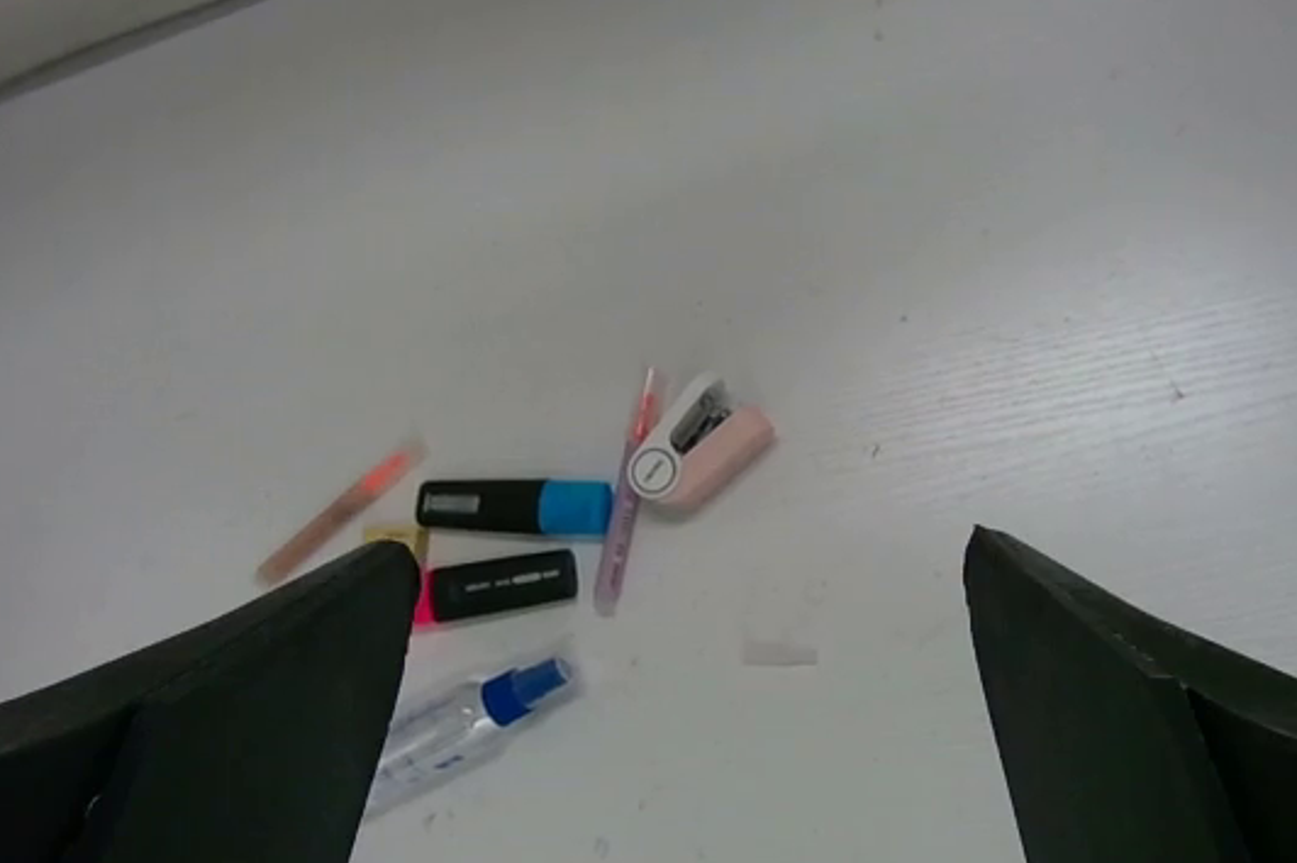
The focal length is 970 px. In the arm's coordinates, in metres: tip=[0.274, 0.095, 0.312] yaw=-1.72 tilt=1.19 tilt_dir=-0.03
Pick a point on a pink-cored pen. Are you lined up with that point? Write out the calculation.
Pink-cored pen: at (627, 505)
Spot straight below the gripper: (909, 665)
Error right in the picture ≈ -0.127 m
Error up in the picture ≈ 0.077 m
Picture right, in the arm's axes = (cos(yaw), sin(yaw)) = (cos(-1.72), sin(-1.72)) = (-0.149, -0.989)
Picture up, in the arm's axes = (-sin(yaw), cos(yaw)) = (0.989, -0.149)
Move = error right · picture right + error up · picture up = -0.127 · (-0.149, -0.989) + 0.077 · (0.989, -0.149) = (0.095, 0.114) m
Target = tip + move = (0.274, 0.095) + (0.095, 0.114) = (0.369, 0.209) m
Length of the move = √(0.095² + 0.114²) = 0.148 m
Lined up (within 0.02 m)? 0.148 ≥ 0.02, so no
